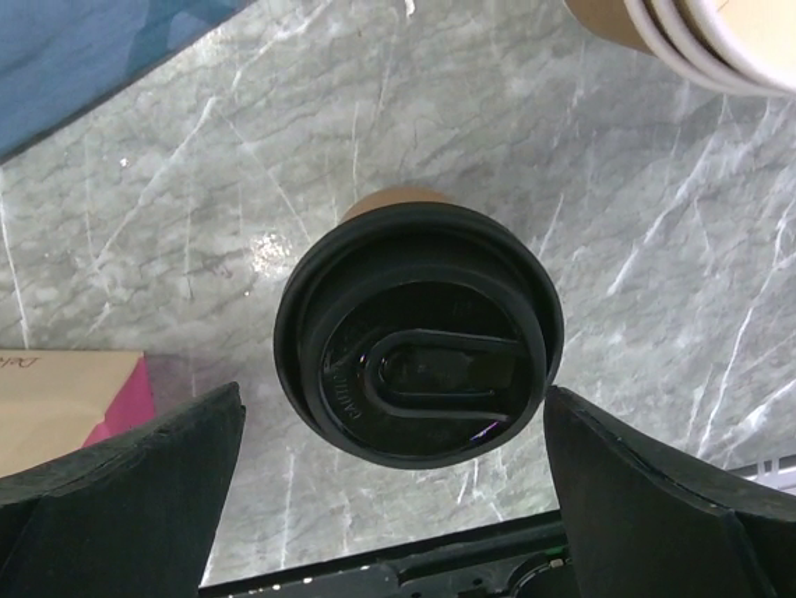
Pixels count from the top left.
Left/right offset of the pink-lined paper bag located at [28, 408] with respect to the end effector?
14.7 cm to the left
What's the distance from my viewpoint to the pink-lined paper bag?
21.6 cm
